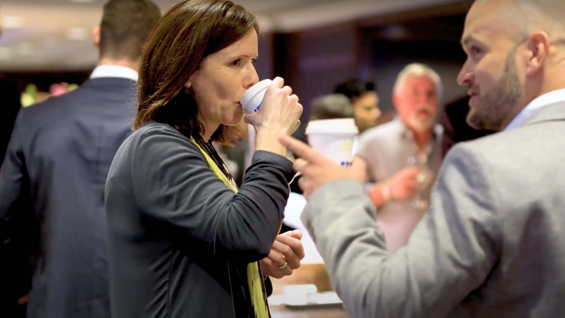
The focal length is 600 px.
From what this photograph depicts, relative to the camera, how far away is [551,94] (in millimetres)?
1036

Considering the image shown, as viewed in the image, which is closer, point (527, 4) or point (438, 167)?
point (527, 4)

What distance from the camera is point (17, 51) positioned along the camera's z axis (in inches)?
465

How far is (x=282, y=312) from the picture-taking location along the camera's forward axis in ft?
7.38

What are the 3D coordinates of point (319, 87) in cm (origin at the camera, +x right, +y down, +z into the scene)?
(50, -98, 816)

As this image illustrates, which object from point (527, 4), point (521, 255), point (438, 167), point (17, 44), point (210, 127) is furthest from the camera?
point (17, 44)

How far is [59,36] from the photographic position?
9.95 metres

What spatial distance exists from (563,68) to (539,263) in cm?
37

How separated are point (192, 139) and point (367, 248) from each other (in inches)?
17.5

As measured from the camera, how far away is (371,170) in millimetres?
3990

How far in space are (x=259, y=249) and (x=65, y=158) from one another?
3.41 feet

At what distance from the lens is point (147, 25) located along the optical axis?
212 cm

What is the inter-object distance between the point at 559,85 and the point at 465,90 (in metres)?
5.46

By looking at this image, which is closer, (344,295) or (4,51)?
(344,295)

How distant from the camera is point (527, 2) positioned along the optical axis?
108 centimetres

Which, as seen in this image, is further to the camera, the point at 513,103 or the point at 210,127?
the point at 210,127

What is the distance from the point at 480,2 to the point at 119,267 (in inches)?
33.5

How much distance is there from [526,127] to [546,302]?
28 centimetres

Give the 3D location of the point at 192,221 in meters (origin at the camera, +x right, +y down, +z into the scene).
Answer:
(-0.15, 0.11, 1.03)

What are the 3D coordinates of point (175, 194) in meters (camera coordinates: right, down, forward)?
(-0.19, 0.06, 1.04)

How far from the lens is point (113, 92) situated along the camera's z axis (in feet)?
6.47

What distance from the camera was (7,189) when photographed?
6.19 feet

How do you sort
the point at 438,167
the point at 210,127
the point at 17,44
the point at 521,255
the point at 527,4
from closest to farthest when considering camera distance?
the point at 521,255 → the point at 527,4 → the point at 210,127 → the point at 438,167 → the point at 17,44
